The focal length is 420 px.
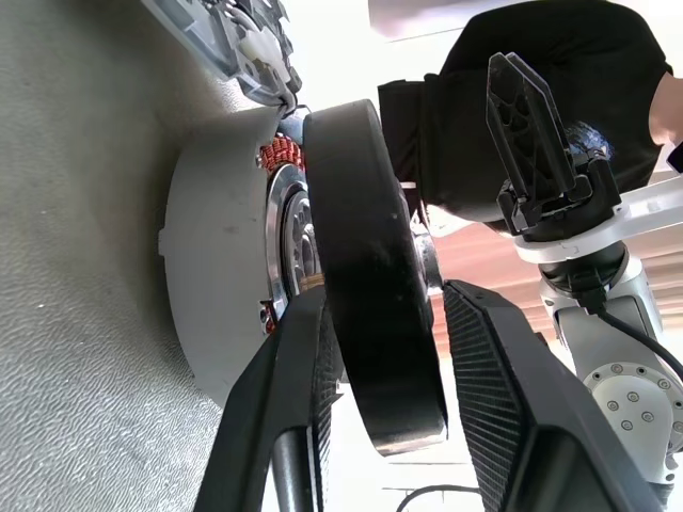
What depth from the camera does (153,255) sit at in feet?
0.35

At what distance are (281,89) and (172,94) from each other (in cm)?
3.0

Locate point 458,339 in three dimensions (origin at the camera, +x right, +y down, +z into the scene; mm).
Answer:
(25, 18, 91)

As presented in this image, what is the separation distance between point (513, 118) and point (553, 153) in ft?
0.09

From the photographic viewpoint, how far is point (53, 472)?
7.6cm

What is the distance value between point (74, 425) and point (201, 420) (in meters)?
0.05

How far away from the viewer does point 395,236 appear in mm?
73

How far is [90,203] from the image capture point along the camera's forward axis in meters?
0.09

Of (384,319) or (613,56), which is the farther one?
(613,56)

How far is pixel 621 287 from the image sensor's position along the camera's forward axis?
23.0 centimetres

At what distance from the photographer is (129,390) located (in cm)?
9.6

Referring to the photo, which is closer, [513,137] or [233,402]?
[233,402]

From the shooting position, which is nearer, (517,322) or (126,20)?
(517,322)

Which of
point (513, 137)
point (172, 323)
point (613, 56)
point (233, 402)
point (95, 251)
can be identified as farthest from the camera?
point (613, 56)

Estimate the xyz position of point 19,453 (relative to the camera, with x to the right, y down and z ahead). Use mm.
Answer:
(-55, 33, 70)

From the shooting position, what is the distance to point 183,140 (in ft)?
0.40

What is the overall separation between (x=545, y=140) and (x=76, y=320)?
20.0 cm

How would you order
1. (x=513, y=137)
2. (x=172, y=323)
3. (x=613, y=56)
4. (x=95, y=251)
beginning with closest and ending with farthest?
(x=95, y=251) < (x=172, y=323) < (x=513, y=137) < (x=613, y=56)

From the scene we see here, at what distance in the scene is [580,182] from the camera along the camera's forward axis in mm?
206

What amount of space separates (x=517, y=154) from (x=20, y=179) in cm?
20.2

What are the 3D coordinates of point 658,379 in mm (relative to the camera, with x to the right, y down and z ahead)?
(176, 67, 232)

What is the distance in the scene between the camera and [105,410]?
0.09m

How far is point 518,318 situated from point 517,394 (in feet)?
0.06
